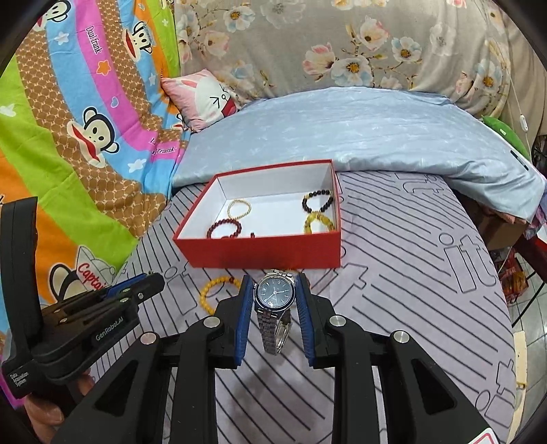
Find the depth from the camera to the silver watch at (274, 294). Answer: 114 millimetres
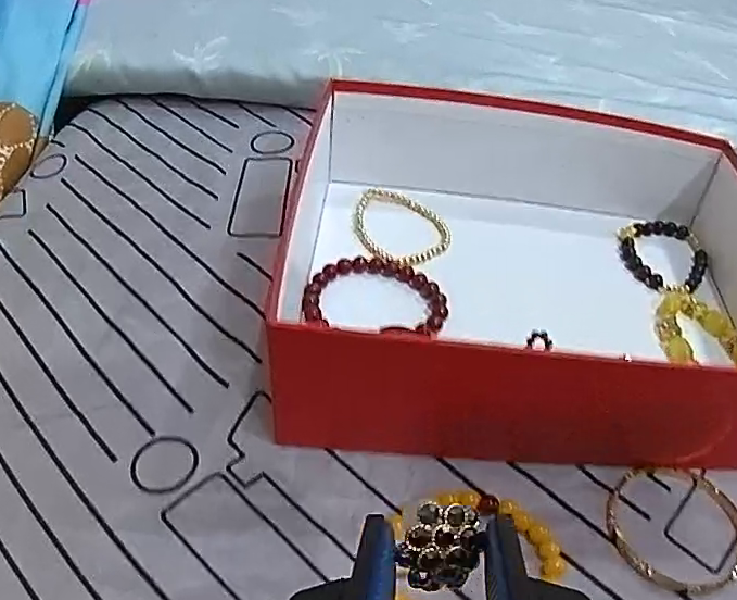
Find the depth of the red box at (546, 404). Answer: 222 millimetres
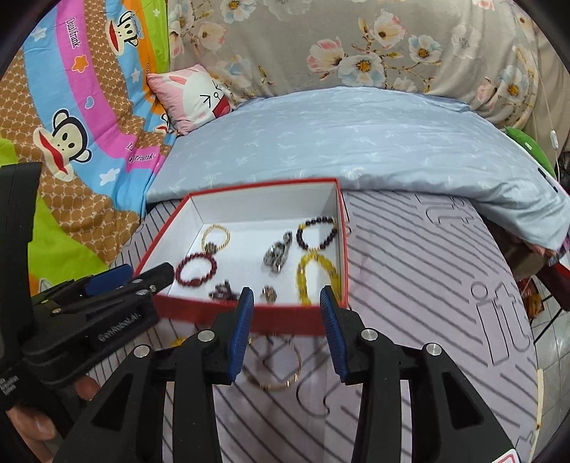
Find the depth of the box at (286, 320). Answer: 175 millimetres
